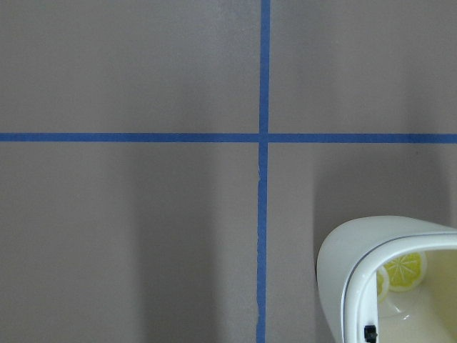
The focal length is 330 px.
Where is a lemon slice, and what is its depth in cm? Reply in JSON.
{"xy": [405, 269], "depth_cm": 34.7}
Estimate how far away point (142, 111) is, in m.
0.37
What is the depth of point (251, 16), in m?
0.36
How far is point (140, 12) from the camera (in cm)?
36.8
